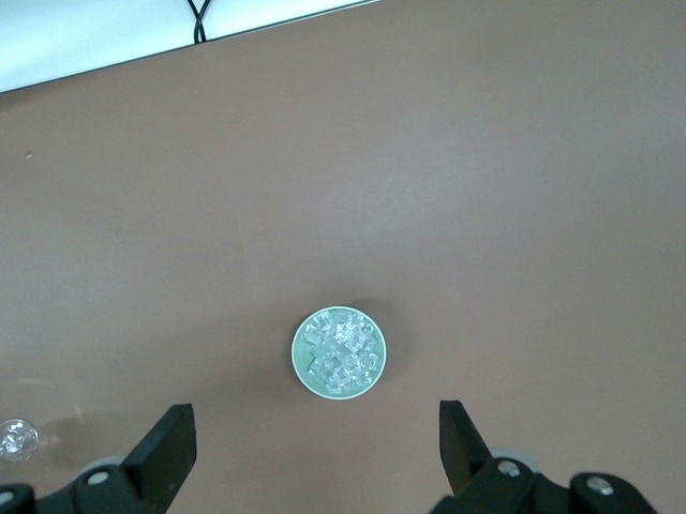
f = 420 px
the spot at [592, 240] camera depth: 62 cm
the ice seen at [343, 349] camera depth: 60 cm
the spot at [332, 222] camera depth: 63 cm
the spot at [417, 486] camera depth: 65 cm
